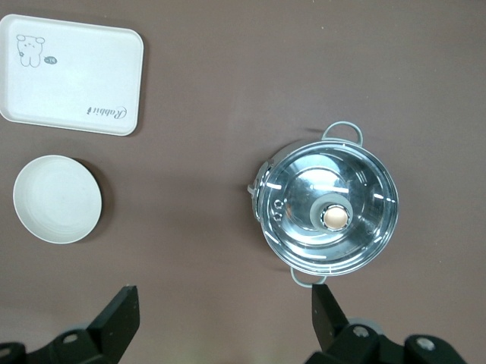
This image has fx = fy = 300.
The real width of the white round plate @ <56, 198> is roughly 199 millimeters.
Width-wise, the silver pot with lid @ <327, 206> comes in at 243 millimeters.
